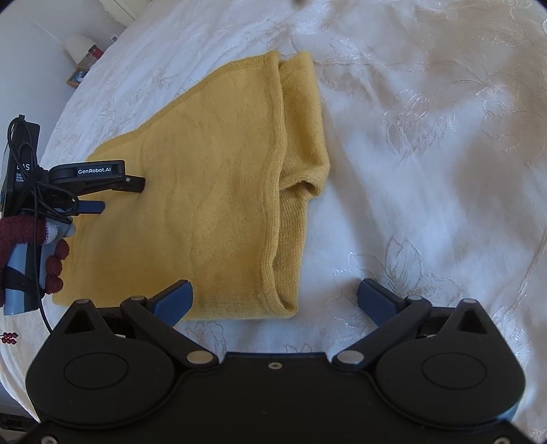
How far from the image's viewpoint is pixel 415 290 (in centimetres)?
12.0

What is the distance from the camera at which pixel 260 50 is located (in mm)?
246

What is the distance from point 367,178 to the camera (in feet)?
0.503

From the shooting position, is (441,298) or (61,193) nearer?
(441,298)

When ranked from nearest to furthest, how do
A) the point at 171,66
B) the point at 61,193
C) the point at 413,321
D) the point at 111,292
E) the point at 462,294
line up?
1. the point at 413,321
2. the point at 462,294
3. the point at 61,193
4. the point at 111,292
5. the point at 171,66

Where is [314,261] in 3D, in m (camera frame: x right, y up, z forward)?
(0.021, -0.020, 0.146)

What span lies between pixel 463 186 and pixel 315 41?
0.206m

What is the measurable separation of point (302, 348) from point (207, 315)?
0.231 ft

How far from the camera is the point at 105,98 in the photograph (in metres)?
0.479

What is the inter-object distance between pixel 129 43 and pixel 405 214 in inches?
41.52

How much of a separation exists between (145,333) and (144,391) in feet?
0.091

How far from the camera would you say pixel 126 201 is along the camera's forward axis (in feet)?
0.830

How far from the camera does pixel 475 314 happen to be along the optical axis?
0.066m

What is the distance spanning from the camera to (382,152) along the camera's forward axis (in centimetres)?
15.4

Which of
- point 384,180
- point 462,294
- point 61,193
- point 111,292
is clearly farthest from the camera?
point 111,292

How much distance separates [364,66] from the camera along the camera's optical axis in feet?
0.592

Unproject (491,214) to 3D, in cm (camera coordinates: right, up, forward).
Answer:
(12.2, 0.6, 10.8)

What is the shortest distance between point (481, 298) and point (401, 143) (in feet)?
0.355

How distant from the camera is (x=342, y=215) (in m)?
0.152

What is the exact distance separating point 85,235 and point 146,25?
923 mm

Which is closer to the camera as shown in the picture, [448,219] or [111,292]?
[448,219]

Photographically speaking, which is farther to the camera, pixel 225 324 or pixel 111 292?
pixel 111 292

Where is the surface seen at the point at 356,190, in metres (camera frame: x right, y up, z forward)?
(0.050, 0.022, 0.154)
